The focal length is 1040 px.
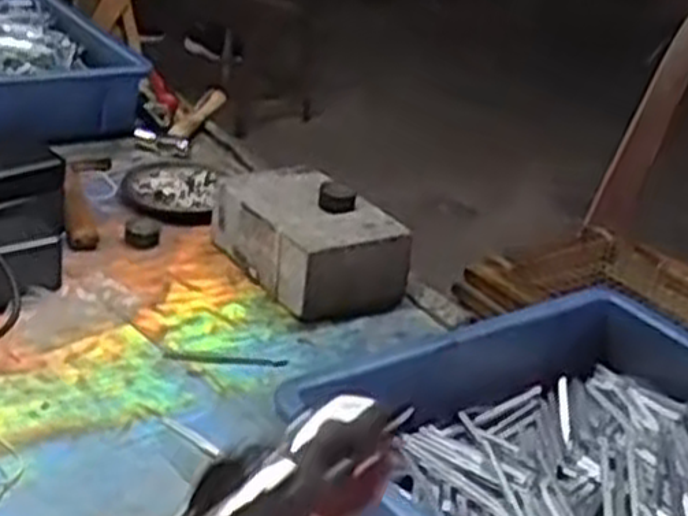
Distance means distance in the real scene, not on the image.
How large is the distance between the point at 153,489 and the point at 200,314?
0.632ft

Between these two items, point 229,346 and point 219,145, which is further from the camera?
point 219,145

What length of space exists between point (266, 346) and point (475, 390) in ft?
0.503

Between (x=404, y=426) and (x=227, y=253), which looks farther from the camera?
(x=227, y=253)

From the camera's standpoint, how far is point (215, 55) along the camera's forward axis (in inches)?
109.09

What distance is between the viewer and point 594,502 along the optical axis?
589 millimetres

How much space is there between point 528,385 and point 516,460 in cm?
10.3

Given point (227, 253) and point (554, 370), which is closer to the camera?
point (554, 370)

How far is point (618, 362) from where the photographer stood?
2.336ft

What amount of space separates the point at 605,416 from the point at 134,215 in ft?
1.416

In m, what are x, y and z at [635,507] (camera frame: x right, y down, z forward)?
(0.158, 0.136, 0.585)

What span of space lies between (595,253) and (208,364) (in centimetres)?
61.6

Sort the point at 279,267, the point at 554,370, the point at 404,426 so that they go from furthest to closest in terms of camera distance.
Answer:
the point at 279,267 > the point at 554,370 > the point at 404,426

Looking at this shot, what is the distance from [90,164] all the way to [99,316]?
0.266 m

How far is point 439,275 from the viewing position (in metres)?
2.362

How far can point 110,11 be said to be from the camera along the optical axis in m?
2.329

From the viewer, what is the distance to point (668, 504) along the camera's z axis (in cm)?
59.2

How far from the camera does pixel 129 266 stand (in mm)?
823

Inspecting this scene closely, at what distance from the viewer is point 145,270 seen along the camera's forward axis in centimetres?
82.4

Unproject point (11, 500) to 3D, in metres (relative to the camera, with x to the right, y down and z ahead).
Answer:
(-0.189, 0.138, 0.575)

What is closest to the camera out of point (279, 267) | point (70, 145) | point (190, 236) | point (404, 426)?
point (404, 426)

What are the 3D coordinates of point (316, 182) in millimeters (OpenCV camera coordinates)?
(-23, -62, 859)

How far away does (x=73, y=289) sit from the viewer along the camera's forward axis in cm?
76.4
